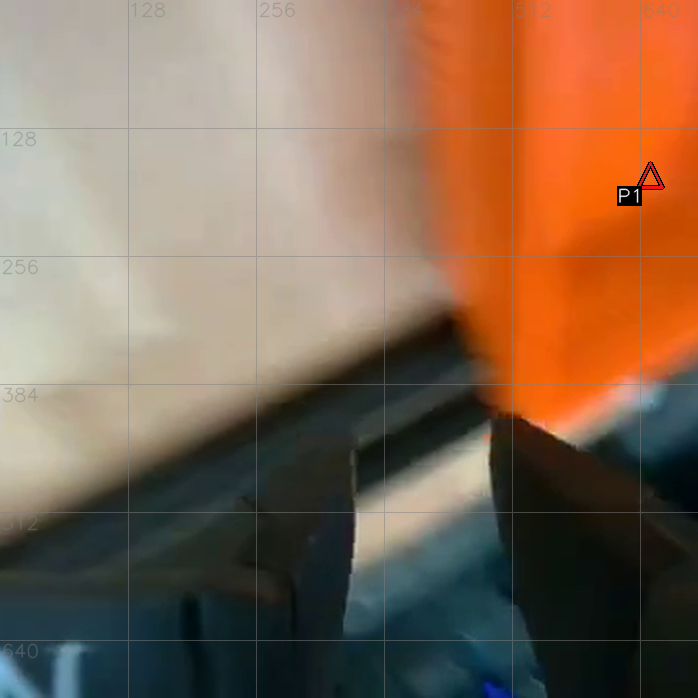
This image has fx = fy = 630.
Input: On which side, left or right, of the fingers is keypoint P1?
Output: Relative to the end effector, keypoint P1 falls on the right.
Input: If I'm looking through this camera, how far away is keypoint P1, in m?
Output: Keypoint P1 appears at a camera distance of 0.205 meters.
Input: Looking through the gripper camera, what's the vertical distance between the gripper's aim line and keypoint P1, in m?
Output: To line the gripper up with keypoint P1 in its own frame, it must move 0.037 meters up.
